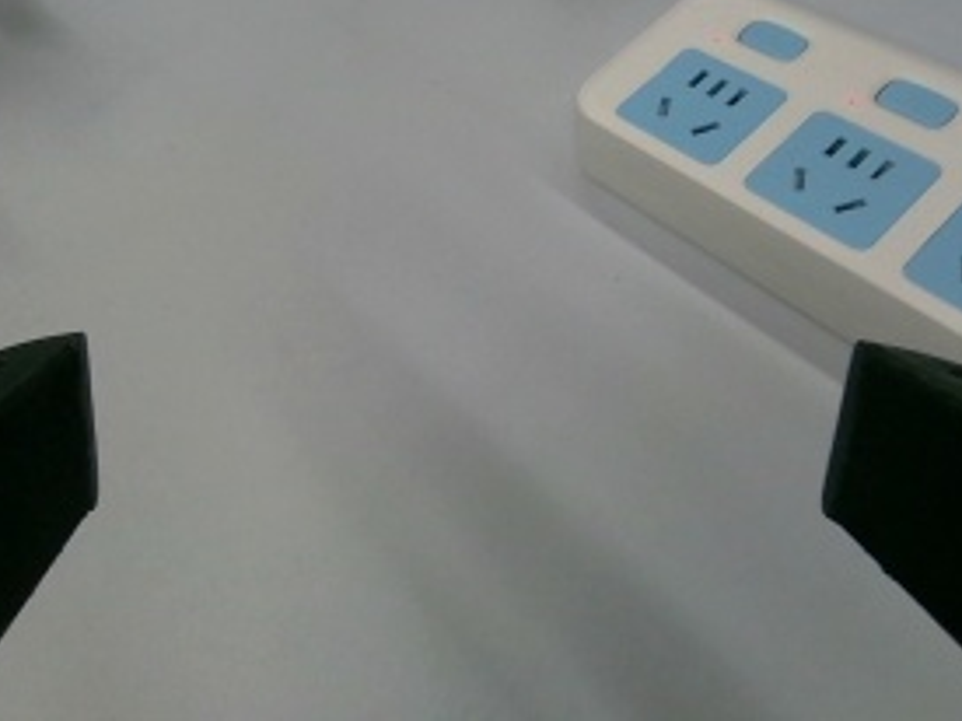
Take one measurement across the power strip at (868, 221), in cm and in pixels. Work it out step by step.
True span ~ 7.7 cm
Edge pixels: (827, 326), (931, 63)
Span in the image = sqrt((931 - 827)**2 + (326 - 63)**2) = 283 px
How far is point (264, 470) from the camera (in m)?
0.219
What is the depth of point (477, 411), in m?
0.213
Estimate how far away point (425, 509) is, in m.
0.202
